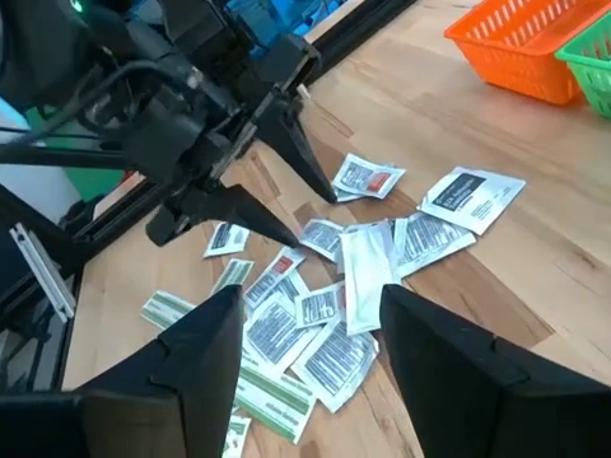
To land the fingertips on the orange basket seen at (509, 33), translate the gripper 7.4 inches to the right, 3.5 inches up and 11.5 inches forward.
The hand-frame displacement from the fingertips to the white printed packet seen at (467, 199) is 4.9 inches to the right, 1.1 inches down and 7.3 inches forward.
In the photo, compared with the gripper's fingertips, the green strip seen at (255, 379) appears lower.
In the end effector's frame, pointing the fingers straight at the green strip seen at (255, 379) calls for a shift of 1.1 inches to the left and 6.0 inches down.
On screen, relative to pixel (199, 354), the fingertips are higher.
